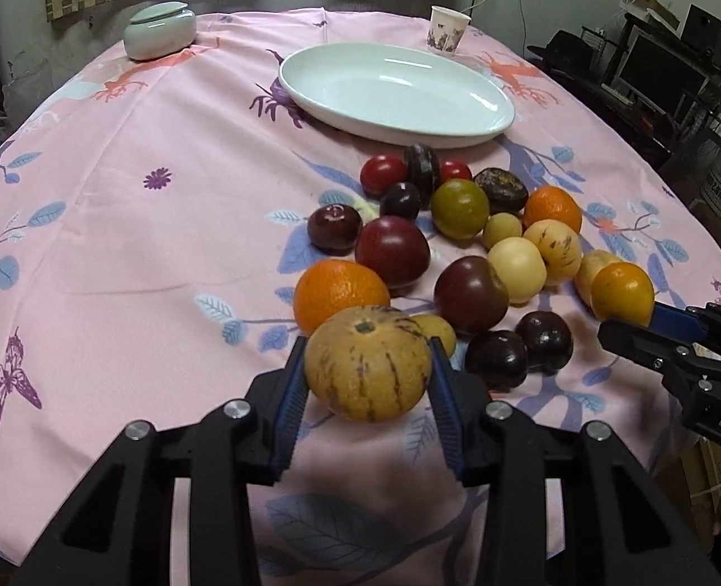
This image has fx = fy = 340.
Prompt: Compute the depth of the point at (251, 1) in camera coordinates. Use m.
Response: 0.813 m.

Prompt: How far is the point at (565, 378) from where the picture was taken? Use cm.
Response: It's about 16.4 cm away.

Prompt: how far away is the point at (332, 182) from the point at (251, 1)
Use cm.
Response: About 113.7 cm, straight-line.

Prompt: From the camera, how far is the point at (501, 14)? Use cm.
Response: Somewhere near 94.6 cm.

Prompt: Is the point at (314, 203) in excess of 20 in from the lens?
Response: No.

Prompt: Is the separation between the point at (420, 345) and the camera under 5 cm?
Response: No.

